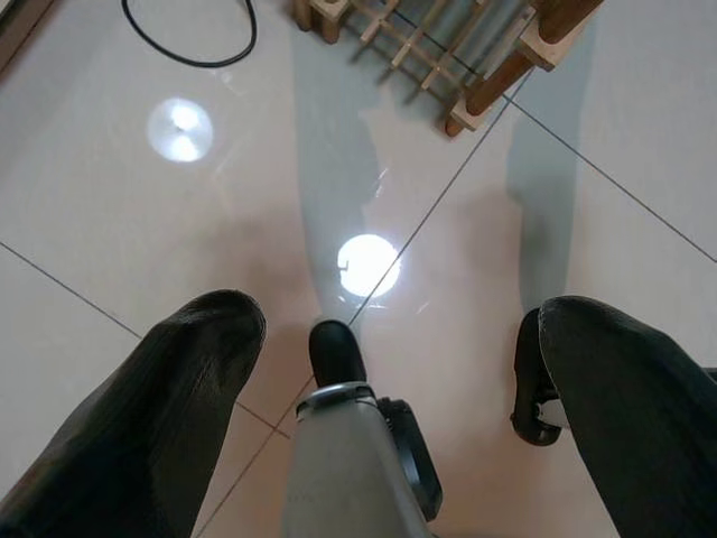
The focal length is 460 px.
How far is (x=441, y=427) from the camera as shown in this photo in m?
0.68

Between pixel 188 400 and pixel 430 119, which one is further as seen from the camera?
pixel 430 119

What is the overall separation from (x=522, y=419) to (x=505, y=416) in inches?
1.19

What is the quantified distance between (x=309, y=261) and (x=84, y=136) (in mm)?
355

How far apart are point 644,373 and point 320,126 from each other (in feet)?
2.07

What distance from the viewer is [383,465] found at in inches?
8.38

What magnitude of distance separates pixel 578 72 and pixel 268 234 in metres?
0.51

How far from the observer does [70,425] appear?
0.202 ft

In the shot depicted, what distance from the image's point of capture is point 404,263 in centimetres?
66.7

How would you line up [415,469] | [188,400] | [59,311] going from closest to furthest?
[188,400]
[415,469]
[59,311]

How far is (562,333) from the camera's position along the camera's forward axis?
9.4 centimetres

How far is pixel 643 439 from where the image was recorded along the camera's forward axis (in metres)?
0.07

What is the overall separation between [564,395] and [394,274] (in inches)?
22.39

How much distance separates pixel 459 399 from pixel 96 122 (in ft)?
2.12

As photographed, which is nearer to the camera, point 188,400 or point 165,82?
point 188,400

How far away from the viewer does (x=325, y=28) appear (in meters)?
0.60

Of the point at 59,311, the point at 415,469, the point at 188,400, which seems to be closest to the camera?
the point at 188,400

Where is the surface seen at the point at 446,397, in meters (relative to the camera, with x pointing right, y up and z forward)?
(0.124, -0.190, 0.676)

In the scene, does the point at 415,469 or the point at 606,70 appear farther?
the point at 606,70

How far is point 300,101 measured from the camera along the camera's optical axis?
2.119ft

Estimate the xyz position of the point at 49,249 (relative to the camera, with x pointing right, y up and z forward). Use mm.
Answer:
(-434, 27, 632)

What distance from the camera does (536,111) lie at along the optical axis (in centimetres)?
66.8

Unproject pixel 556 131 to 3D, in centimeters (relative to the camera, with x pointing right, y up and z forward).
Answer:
(28.6, 20.2, 67.3)
